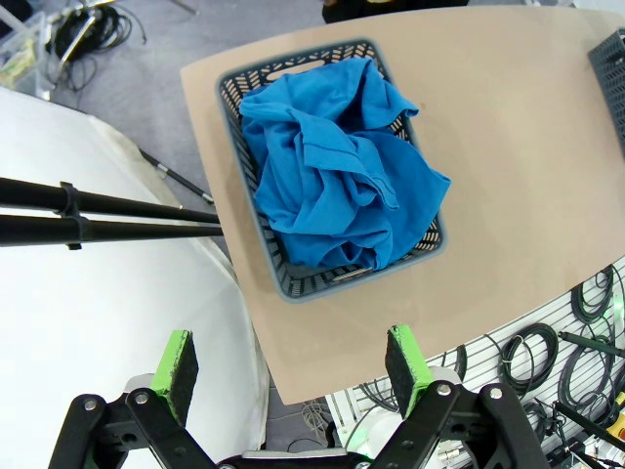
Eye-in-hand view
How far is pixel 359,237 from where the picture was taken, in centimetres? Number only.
42.3
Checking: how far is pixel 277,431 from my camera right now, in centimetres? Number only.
143.5
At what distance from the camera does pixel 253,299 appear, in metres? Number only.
0.541
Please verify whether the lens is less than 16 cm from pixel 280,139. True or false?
false
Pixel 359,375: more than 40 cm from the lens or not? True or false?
true
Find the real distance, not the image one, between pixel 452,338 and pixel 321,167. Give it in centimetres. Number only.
39.9
